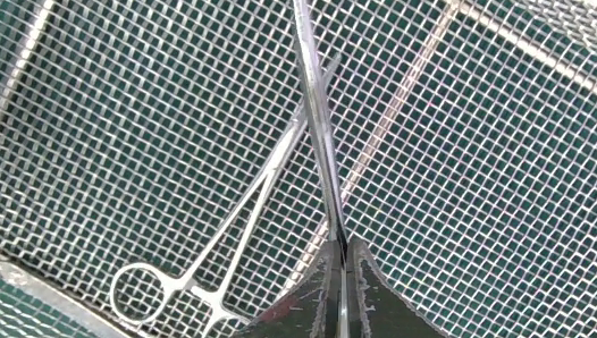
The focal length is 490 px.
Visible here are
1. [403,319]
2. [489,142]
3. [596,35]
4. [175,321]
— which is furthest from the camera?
[175,321]

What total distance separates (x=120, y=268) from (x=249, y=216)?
0.217ft

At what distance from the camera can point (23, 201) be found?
0.802ft

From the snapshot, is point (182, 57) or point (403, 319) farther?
point (182, 57)

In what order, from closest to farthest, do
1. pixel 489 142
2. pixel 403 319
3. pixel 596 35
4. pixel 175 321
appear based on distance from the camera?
pixel 403 319 < pixel 596 35 < pixel 489 142 < pixel 175 321

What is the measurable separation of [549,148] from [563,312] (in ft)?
0.26

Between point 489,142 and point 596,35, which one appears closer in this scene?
point 596,35

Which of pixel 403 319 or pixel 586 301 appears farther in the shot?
pixel 586 301

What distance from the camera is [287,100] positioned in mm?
222

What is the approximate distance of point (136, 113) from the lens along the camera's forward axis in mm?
232

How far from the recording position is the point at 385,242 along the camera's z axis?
226 mm

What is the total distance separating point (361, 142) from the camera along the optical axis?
0.724 ft

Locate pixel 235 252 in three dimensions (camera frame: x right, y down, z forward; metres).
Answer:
(-0.029, 0.039, 0.235)

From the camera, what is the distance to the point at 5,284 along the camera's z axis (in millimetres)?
249

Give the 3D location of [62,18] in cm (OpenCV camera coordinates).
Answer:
(-10.2, -6.6, 23.0)

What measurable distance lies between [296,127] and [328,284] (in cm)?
12.6

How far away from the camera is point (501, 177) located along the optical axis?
0.711 ft

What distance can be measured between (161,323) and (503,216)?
17.2cm

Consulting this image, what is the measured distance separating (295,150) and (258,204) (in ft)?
0.10

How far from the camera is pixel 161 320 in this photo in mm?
245

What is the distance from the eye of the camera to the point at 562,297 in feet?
0.72

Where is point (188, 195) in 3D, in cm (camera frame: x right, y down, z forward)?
(-5.0, 1.3, 23.5)
